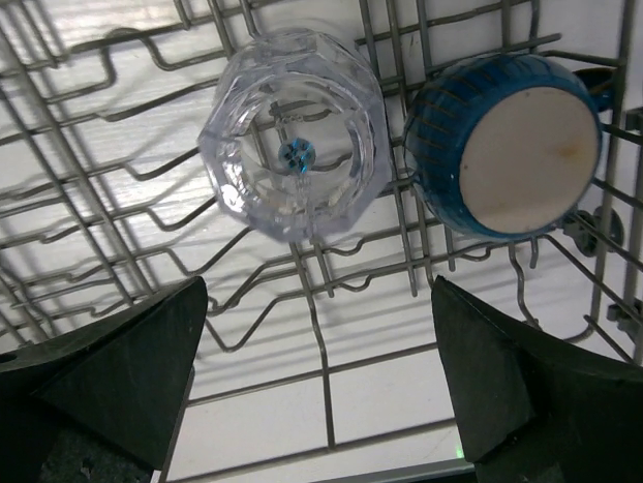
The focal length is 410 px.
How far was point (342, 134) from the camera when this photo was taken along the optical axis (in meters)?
0.23

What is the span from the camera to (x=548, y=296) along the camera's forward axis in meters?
0.30

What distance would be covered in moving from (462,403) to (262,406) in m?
0.26

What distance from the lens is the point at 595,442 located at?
2.24 inches

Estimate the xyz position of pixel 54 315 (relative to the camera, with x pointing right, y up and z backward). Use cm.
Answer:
(-18.2, -5.1, -28.0)

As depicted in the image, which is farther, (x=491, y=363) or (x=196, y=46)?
(x=196, y=46)

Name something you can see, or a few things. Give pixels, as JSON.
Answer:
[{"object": "grey wire dish rack", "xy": [324, 333]}, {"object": "clear glass tumbler", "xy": [295, 134]}]

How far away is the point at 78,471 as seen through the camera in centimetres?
8.0

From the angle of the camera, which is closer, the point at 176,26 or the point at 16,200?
the point at 176,26

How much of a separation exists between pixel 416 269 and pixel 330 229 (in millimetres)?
144

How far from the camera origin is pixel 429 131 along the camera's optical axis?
0.17 metres

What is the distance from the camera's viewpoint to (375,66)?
21.1 cm

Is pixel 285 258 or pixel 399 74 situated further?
pixel 285 258

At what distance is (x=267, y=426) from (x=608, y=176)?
311mm

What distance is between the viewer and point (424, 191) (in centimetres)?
19.1

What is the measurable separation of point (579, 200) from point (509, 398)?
0.13 m

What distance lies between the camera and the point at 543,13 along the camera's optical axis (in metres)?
0.20

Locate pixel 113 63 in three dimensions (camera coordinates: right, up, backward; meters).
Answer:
(-0.106, 0.091, -0.207)
